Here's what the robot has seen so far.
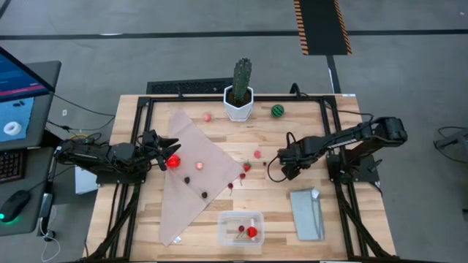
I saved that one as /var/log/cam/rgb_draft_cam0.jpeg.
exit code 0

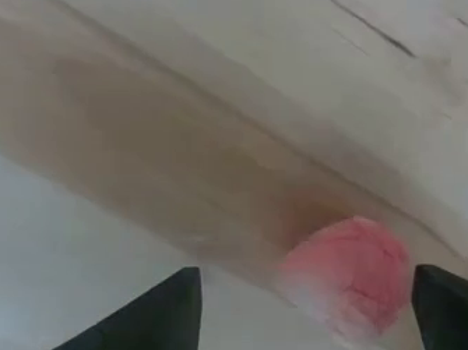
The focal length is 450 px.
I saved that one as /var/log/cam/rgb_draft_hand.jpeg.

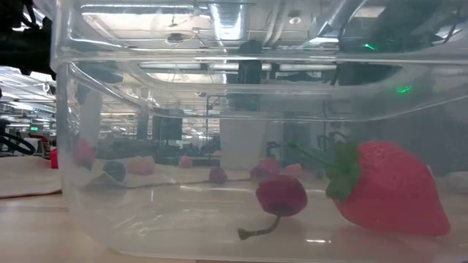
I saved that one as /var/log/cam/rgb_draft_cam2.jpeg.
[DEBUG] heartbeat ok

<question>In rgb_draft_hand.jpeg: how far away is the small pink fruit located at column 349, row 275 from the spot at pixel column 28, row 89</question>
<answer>approx. 7.8 cm</answer>
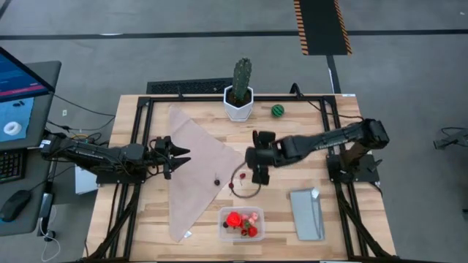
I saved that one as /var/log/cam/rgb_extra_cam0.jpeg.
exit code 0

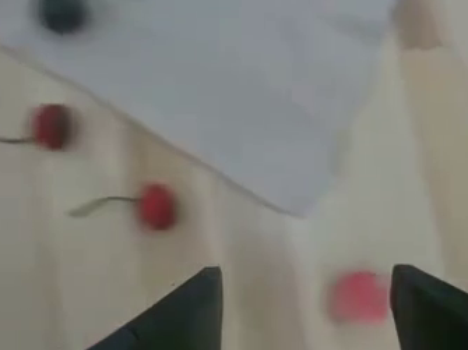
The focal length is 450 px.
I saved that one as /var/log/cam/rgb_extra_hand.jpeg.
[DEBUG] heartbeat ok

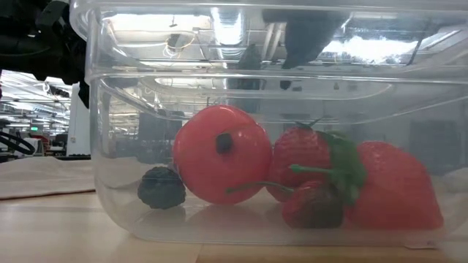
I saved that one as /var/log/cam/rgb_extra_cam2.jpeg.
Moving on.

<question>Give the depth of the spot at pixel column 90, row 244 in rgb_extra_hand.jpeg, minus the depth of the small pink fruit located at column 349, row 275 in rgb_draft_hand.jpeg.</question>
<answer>14.1 cm</answer>
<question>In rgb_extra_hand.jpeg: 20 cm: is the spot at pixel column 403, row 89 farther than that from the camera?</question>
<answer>yes</answer>
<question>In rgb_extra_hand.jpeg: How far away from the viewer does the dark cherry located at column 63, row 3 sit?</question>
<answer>approx. 24.0 cm</answer>
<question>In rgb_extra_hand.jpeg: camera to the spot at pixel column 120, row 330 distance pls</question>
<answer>approx. 7.2 cm</answer>
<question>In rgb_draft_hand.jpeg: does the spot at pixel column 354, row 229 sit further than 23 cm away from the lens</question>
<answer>no</answer>
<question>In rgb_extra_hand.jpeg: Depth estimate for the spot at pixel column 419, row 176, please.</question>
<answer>approx. 27.3 cm</answer>
